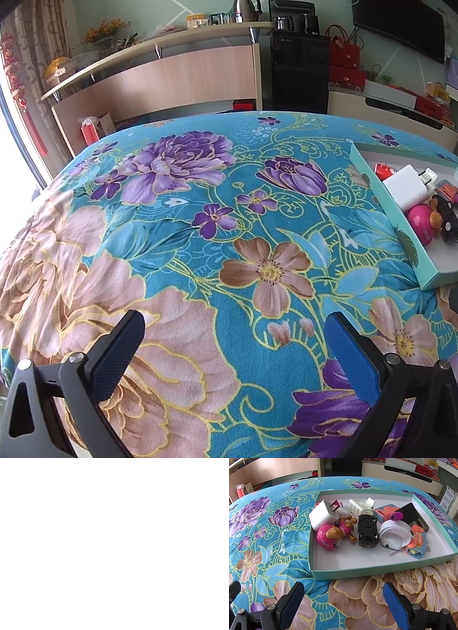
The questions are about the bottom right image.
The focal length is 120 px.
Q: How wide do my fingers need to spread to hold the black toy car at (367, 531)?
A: 3.5 centimetres
